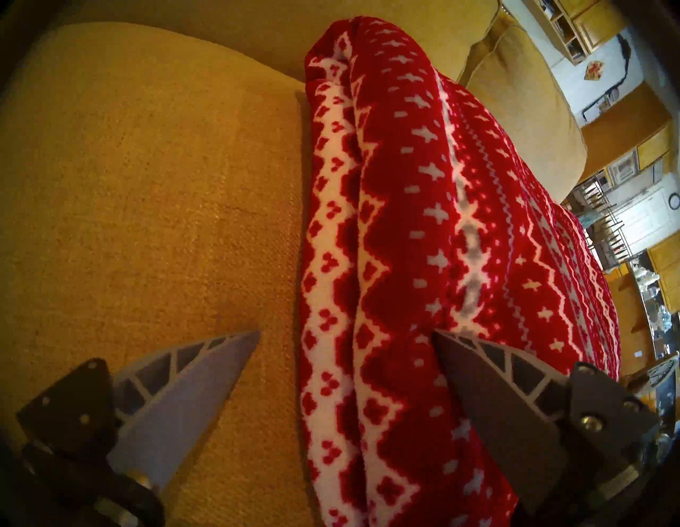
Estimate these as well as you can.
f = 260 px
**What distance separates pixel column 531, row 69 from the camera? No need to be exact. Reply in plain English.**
38 centimetres, roughly.

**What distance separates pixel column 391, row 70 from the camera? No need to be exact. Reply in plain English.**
12 centimetres, roughly.

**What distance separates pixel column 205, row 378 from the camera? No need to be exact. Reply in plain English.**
7 centimetres, roughly.

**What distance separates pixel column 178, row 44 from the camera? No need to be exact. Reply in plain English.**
16 centimetres, roughly.

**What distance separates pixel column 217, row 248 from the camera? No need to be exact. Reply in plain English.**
11 centimetres, roughly.

